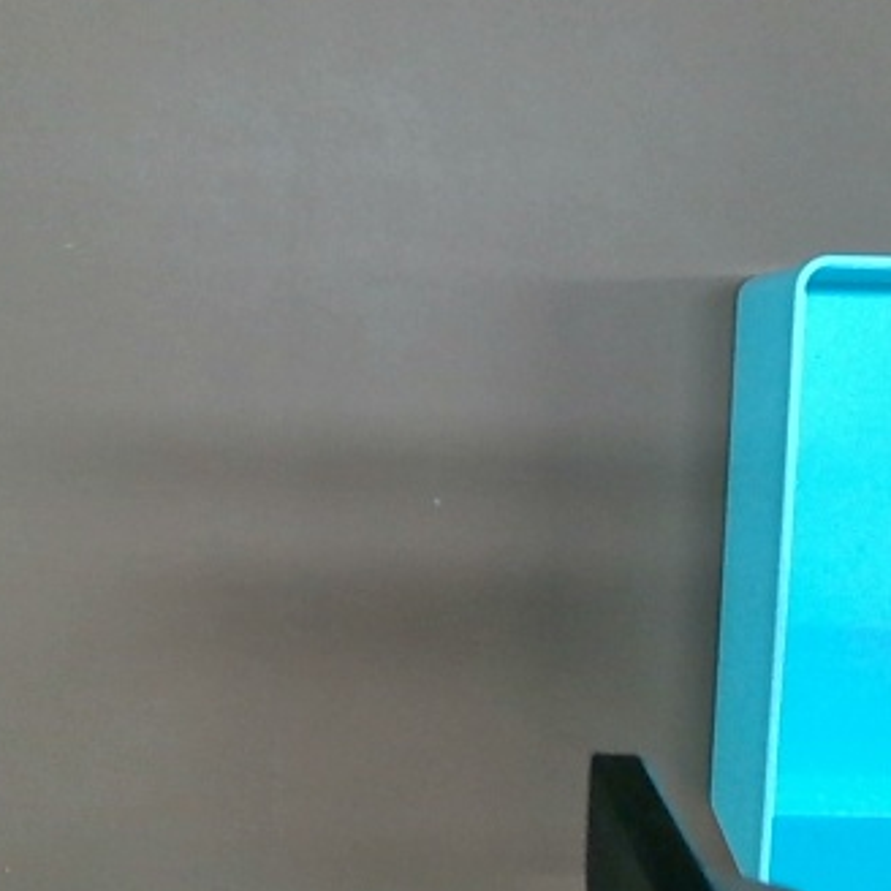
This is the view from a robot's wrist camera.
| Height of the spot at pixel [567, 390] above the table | 0.0 centimeters |
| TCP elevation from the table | 40.5 centimeters |
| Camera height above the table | 56.1 centimeters |
